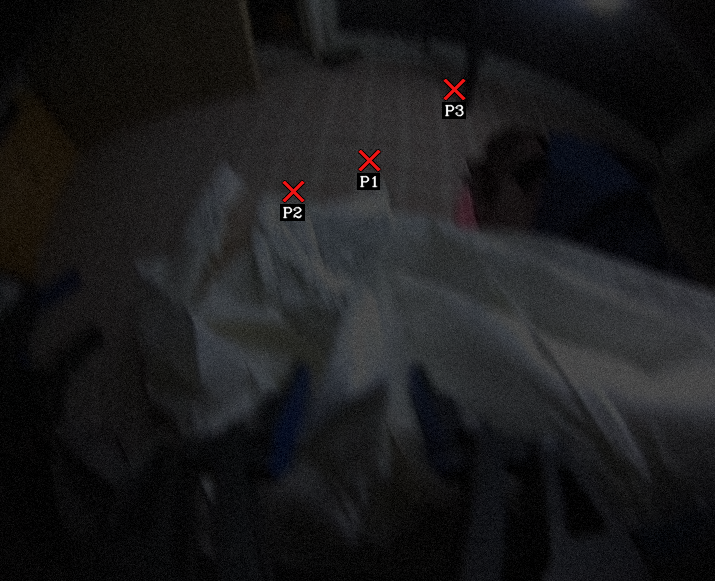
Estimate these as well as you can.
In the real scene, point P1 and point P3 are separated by 19.8 centimetres, point to point.
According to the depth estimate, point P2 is 26.7 centimetres from the camera.
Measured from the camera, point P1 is 27.1 centimetres away.
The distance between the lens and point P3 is 29.5 centimetres.
